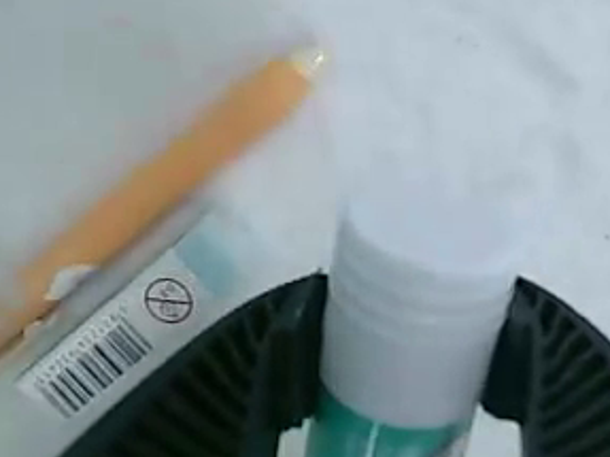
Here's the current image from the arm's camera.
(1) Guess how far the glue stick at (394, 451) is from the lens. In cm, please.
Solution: 12.6 cm
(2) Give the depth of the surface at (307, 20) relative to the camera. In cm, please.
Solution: 19.2 cm
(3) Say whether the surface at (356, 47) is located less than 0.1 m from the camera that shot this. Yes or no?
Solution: no
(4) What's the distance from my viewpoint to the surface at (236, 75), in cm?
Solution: 20.0 cm
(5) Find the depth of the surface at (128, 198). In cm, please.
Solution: 21.2 cm
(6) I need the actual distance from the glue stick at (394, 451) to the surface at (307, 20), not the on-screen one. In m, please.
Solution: 0.097 m
